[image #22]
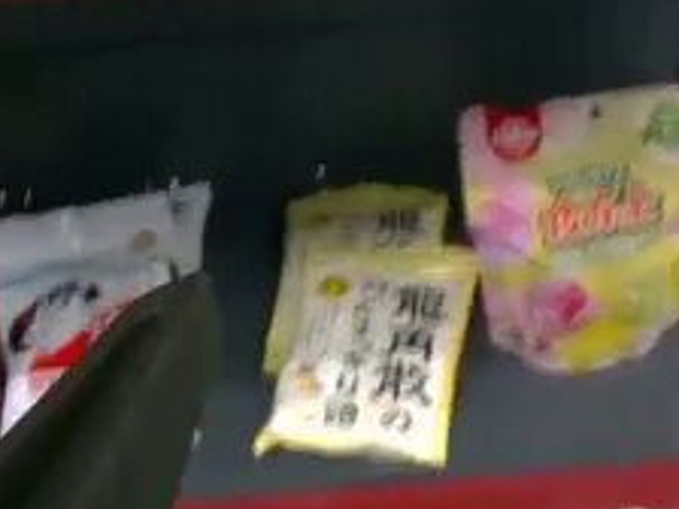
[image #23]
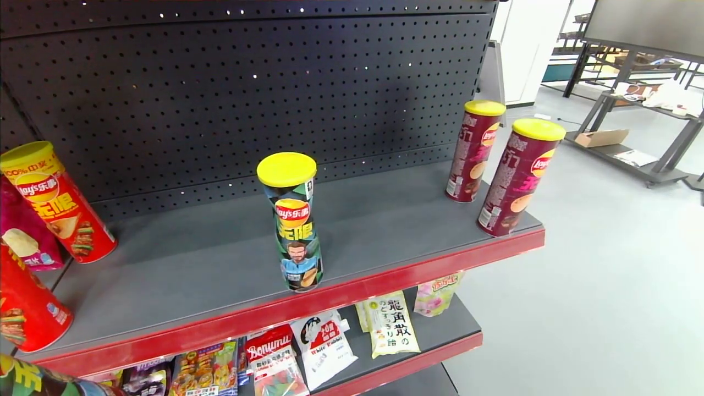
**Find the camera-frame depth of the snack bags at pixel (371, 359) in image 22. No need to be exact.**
72 cm, roughly.

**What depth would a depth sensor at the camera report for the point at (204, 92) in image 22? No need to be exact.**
Approximately 82 cm.

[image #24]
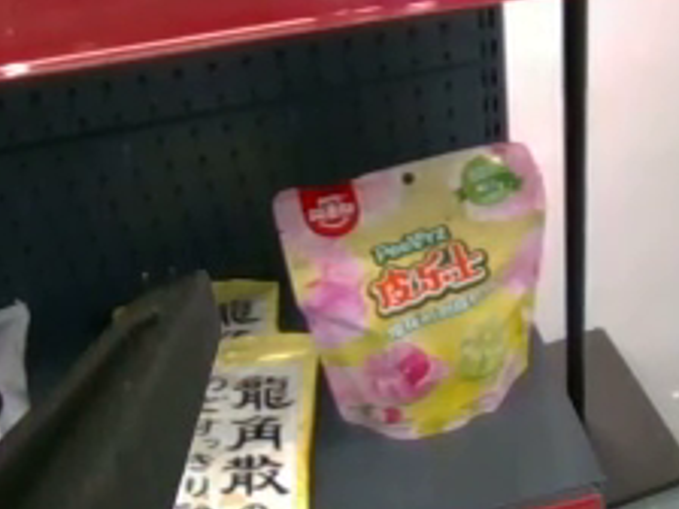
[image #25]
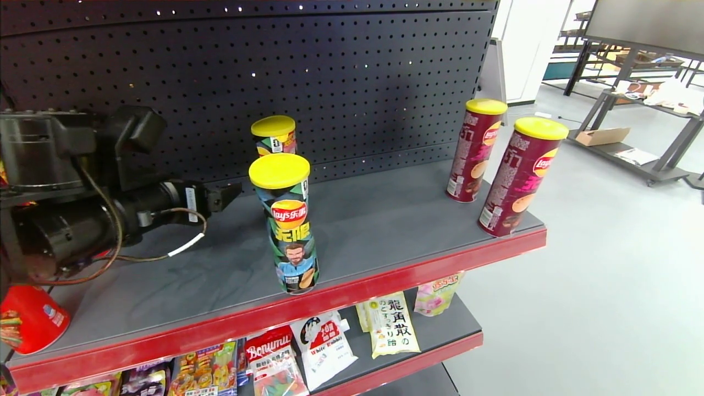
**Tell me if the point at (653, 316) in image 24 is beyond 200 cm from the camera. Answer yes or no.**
No.

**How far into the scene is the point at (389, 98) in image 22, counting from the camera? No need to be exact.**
The point at (389, 98) in image 22 sits about 82 cm away.

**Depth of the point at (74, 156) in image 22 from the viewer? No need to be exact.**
I'd estimate 87 cm.

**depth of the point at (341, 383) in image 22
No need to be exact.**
Around 71 cm.

